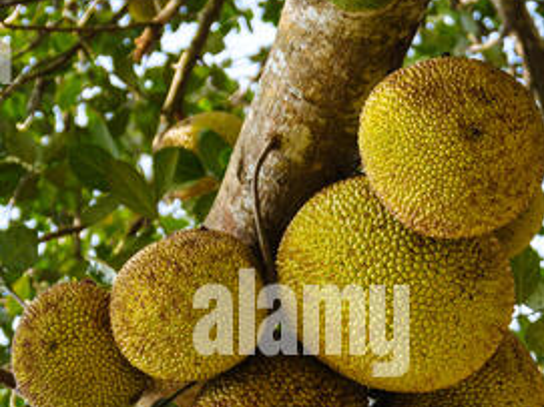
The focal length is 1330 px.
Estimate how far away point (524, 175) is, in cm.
131.8
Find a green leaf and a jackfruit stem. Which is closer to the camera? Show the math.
Green leaf: pixel (111, 177), depth ≈ 164.6 cm
Jackfruit stem: pixel (257, 213), depth ≈ 145.1 cm
Compare the depths: 145.1 < 164.6
Closer to the camera: jackfruit stem
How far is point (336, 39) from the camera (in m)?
1.39
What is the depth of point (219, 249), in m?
1.42
